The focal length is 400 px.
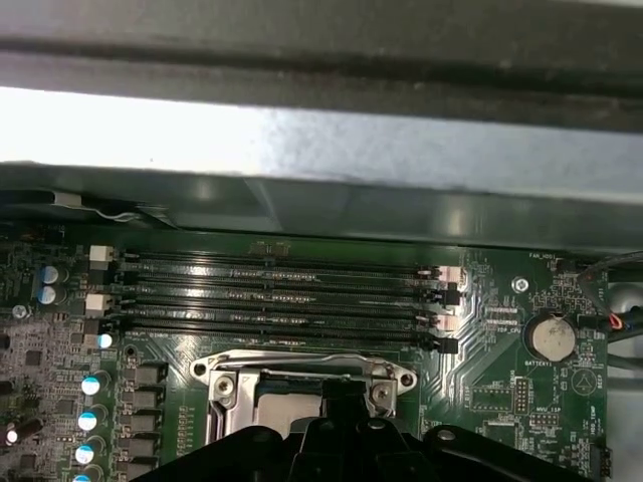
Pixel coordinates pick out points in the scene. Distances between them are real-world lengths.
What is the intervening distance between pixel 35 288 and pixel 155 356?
63mm

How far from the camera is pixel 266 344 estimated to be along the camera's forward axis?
18.0 cm

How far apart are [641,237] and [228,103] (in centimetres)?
17.1

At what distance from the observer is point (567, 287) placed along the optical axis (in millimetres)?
188

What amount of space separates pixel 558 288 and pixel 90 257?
0.209 m

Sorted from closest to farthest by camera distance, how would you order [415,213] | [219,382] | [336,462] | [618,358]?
[336,462]
[415,213]
[219,382]
[618,358]

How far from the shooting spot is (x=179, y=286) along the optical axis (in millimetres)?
180

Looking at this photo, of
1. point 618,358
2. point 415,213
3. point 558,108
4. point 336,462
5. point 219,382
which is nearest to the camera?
point 558,108

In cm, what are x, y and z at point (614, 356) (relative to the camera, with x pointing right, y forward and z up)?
(14.8, 19.8, -5.6)

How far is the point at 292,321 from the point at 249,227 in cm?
4.7

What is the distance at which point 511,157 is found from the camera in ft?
0.120

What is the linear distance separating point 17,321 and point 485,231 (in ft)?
0.675

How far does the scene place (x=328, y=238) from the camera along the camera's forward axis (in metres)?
0.184

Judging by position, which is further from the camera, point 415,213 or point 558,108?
point 415,213

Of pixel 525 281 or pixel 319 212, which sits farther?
pixel 525 281

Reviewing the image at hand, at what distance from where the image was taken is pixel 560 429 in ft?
0.602

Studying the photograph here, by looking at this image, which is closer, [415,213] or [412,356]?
[415,213]

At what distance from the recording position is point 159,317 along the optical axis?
179 millimetres

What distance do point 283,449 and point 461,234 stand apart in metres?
0.112

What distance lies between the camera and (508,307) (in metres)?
0.186

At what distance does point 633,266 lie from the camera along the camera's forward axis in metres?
0.202

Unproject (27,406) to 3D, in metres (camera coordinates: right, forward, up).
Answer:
(-0.129, 0.174, -0.071)

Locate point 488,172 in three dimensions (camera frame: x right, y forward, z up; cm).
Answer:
(1.6, 3.7, 0.7)
